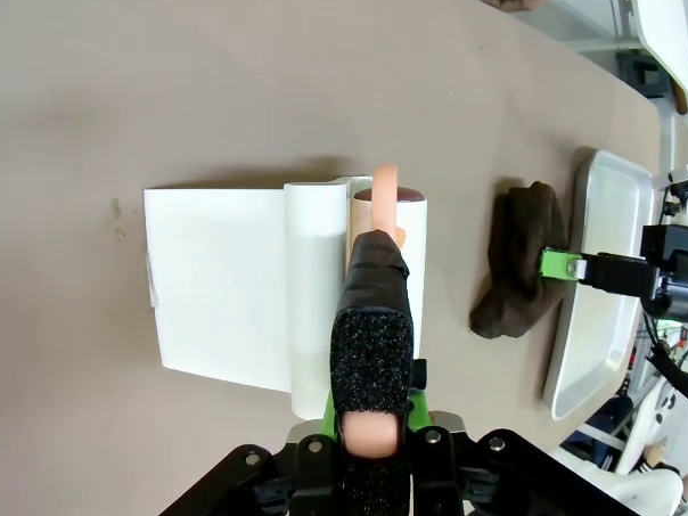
Question: For this image, determine the depth of the white roll at pixel x=314, y=297. Report lengths in millimeters. Just the number.
Answer: 169

Question: Less than 400 mm between the lens and pixel x=156, y=385? (yes/no)
Answer: yes

Question: distance from camera to pixel x=330, y=288? Report lengths in millimeters. Just the number.
Answer: 169

Question: How much larger is the depth of pixel x=1, y=324 than that of pixel x=346, y=464? Report lengths in millimeters. Just the number.
Answer: 70

Question: Pixel x=50, y=289 vs pixel x=287, y=153: is the first one farther from the camera? (yes/no)
Answer: no

Question: Camera-to-pixel x=649, y=433 range? Report lengths in millimeters. Just the number.
Answer: 1817

